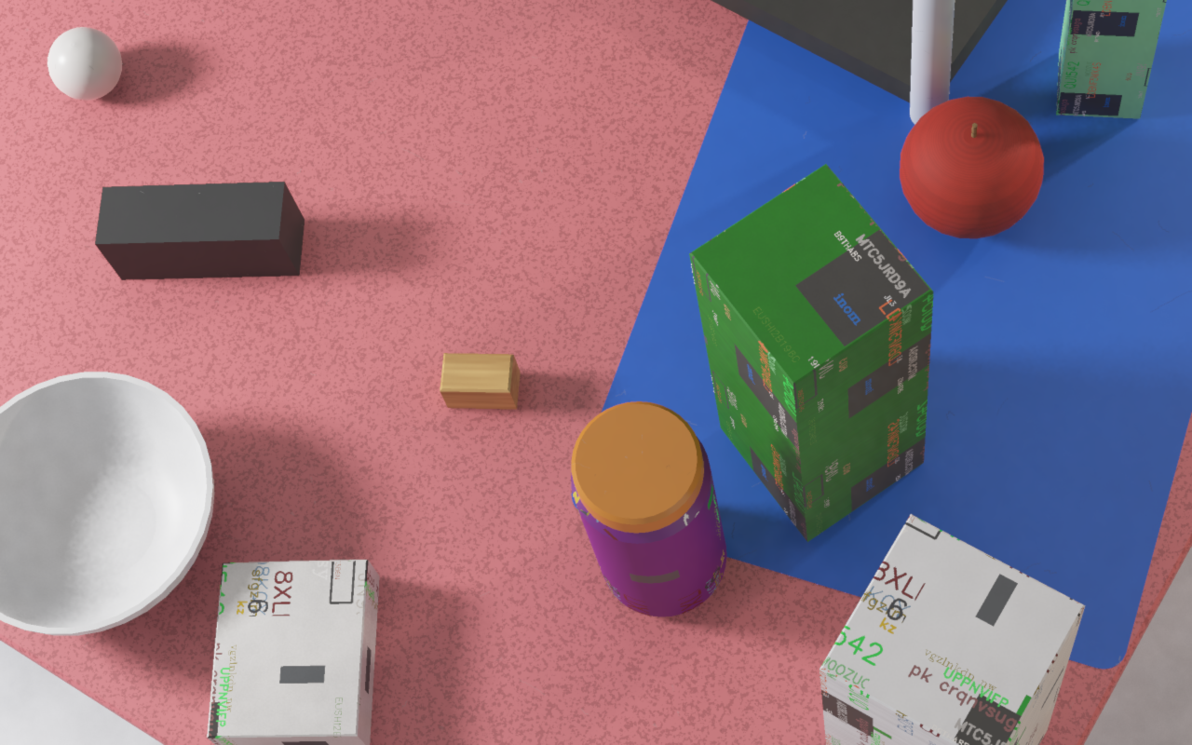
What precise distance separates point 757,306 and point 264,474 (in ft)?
1.08

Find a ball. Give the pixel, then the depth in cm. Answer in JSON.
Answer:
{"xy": [85, 63], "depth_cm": 116.0}

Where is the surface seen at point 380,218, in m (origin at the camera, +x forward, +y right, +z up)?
(1.142, -0.115, 0.082)

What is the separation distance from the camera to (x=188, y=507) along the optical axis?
1078 millimetres

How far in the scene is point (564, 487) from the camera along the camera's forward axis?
1070 millimetres

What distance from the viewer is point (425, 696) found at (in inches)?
40.79

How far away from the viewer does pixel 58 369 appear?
1130 millimetres

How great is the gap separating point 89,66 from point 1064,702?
1.997 feet

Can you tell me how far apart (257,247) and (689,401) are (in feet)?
0.78

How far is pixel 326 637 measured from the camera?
3.360 feet

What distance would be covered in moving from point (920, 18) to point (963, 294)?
0.14 meters

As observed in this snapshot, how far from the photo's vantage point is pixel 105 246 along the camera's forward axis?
43.65 inches

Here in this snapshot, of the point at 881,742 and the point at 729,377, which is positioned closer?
the point at 881,742

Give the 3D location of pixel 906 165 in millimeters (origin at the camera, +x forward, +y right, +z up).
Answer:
(1065, 154, 103)

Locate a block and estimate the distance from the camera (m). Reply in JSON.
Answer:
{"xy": [200, 231], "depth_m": 1.102}

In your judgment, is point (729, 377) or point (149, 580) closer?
point (729, 377)

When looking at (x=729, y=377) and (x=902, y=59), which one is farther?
(x=902, y=59)

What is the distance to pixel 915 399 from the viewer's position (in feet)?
3.17

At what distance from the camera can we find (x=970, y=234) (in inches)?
41.93
